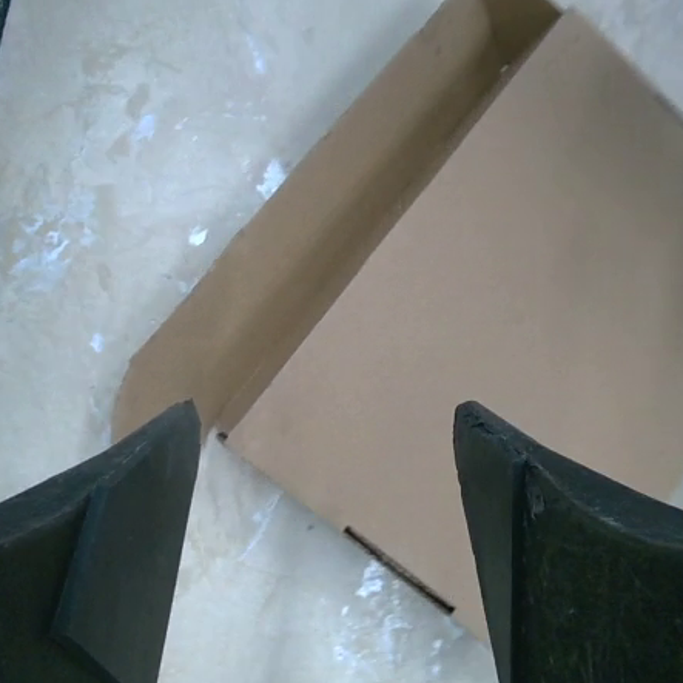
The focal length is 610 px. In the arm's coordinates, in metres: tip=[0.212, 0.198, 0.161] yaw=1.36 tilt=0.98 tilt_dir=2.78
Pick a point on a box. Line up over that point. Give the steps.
Box: at (508, 233)
Where the gripper would land: (271, 408)
Gap right in the image ~ 0.105 m
Gap up in the image ~ 0.077 m
Image right, in the arm's axes = (cos(yaw), sin(yaw)) = (cos(1.36), sin(1.36)) = (0.209, 0.978)
Image up, in the arm's axes = (-sin(yaw), cos(yaw)) = (-0.978, 0.209)
Move = gap right * image right + gap up * image up = 0.105 * (0.209, 0.978) + 0.077 * (-0.978, 0.209) = (-0.053, 0.119) m
New position = tip + move = (0.212, 0.198) + (-0.053, 0.119) = (0.159, 0.317) m
Length of the move = sqrt((-0.053)**2 + 0.119**2) = 0.130 m
Lined up before the move (within 0.02 m)? 0.130 >= 0.02, so no
